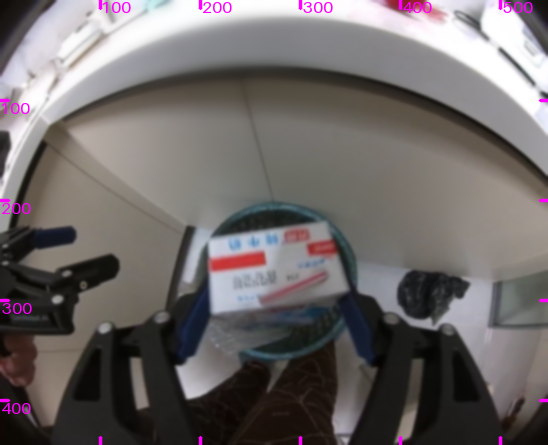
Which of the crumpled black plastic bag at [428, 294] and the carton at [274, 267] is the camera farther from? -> the crumpled black plastic bag
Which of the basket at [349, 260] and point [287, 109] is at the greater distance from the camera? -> the basket at [349, 260]
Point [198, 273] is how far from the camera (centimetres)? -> about 34.5cm
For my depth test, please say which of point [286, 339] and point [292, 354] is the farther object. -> point [286, 339]
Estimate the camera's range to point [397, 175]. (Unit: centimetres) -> about 21.8cm
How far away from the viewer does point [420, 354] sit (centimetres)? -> about 5.7cm
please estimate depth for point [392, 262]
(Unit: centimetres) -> about 67.4cm
